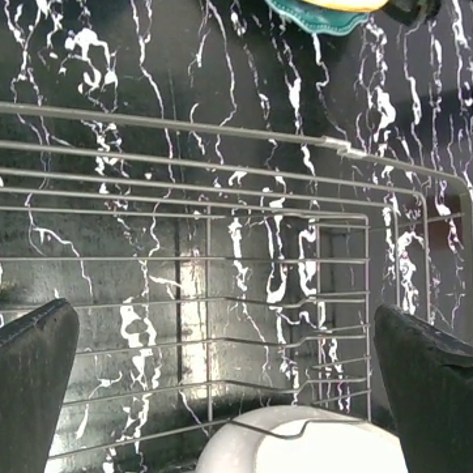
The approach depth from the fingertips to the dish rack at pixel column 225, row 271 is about 16.9 centimeters.
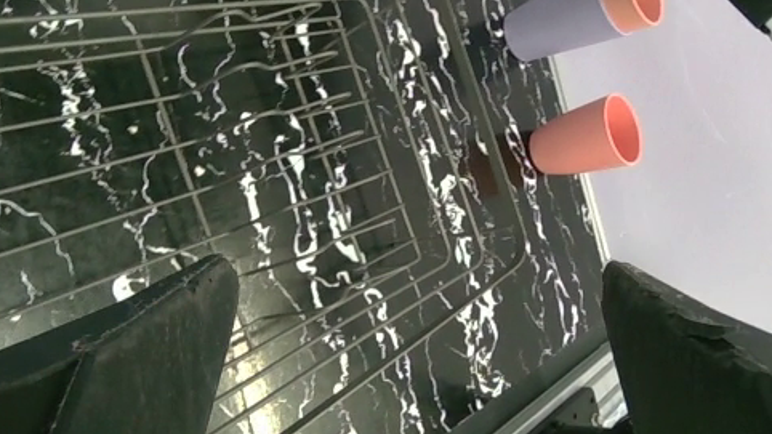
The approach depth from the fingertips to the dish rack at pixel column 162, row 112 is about 21.1 centimeters.
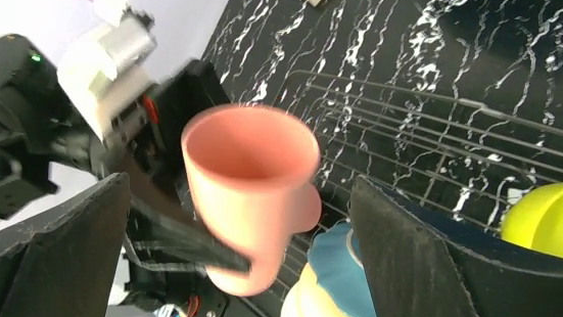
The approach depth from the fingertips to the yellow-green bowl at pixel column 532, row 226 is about 6.2 centimeters.
